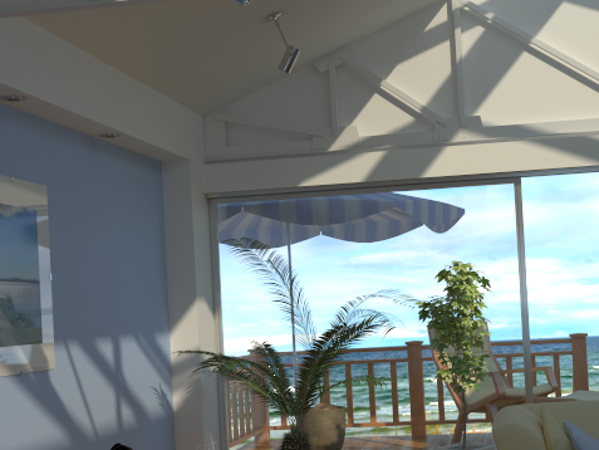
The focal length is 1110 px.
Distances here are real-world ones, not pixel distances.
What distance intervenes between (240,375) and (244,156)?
1.60 m

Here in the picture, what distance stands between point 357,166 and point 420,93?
668 mm

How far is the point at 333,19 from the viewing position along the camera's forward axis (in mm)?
7138

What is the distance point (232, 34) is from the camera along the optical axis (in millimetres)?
6623

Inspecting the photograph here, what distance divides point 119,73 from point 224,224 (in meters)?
1.84

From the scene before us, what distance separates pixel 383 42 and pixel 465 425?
2.71m

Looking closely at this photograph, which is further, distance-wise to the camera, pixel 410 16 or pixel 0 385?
pixel 410 16

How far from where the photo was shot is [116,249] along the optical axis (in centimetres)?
670

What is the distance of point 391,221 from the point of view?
7.72 meters

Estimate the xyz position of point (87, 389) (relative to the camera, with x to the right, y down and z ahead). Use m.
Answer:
(-1.16, 0.90, 6.12)

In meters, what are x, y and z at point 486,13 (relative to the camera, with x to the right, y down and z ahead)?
(1.27, -1.43, 7.60)

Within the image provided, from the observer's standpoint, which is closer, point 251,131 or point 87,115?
point 87,115

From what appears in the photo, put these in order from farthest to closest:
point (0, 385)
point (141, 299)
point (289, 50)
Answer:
point (141, 299)
point (289, 50)
point (0, 385)

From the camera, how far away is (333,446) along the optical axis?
303 inches

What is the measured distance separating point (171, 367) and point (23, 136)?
8.04ft

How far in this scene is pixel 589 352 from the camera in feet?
44.9

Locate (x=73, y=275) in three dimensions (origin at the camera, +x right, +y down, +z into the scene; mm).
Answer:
(-1217, 277, 6057)

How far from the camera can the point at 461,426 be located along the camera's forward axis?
7529 mm

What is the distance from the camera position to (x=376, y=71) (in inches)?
307

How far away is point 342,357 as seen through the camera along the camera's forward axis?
7.73 metres

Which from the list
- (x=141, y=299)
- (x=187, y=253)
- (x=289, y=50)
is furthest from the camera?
(x=187, y=253)

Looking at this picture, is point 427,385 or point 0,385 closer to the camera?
point 0,385

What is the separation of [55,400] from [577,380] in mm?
5053
